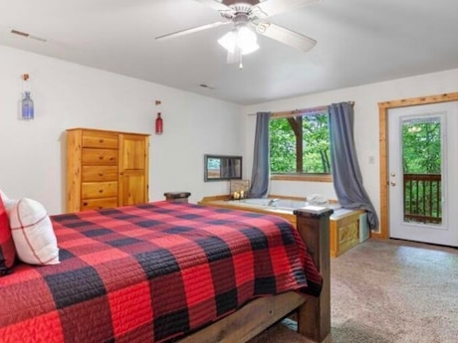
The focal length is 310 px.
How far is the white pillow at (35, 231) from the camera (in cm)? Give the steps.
Endpoints: (24, 197), (41, 265)
Real span ≈ 26.3 cm
Span in pixels = √((41 − 24)² + (265 − 197)²) = 70 px
Depth = focal length × real span / span in pixels = 310 × 26.3 / 70 = 116.5 cm
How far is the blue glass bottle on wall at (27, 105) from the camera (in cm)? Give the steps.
Endpoints: (27, 91), (27, 120)
Real span ≈ 29.8 cm
Span in pixels = 120 − 91 = 29 px
Depth = focal length × real span / span in pixels = 310 × 29.8 / 29 = 318.6 cm
